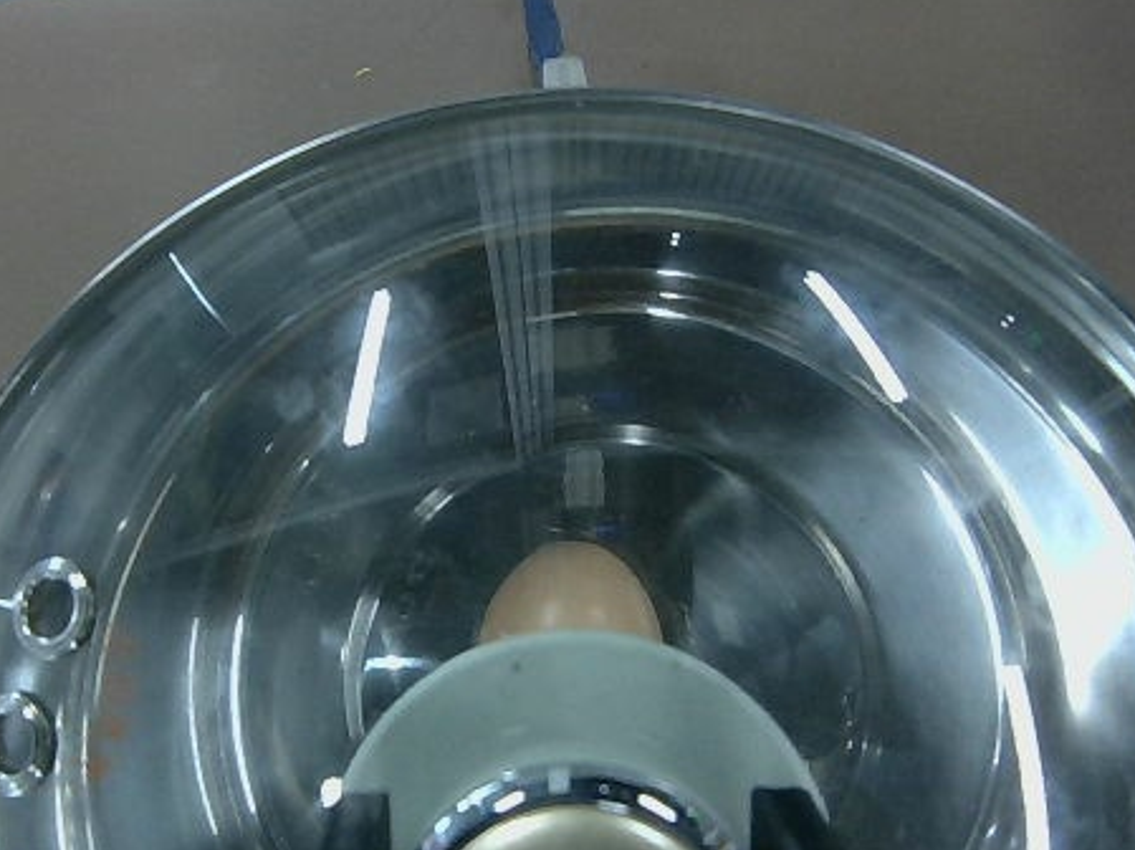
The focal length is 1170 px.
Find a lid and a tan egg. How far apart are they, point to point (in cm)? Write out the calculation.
Lid: pixel (456, 406), depth ≈ 25.6 cm
Tan egg: pixel (567, 585), depth ≈ 25.6 cm
Gap across the image ≈ 4.6 cm
Depth gap = 25.6 - 25.6 = 0.0 cm
Distance = sqrt(gap across the image^2 + depth gap^2) = sqrt(4.6^2 + 0.0^2) = 4.6 cm
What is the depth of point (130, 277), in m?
0.198
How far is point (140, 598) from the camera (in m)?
0.228
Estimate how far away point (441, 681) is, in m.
0.163
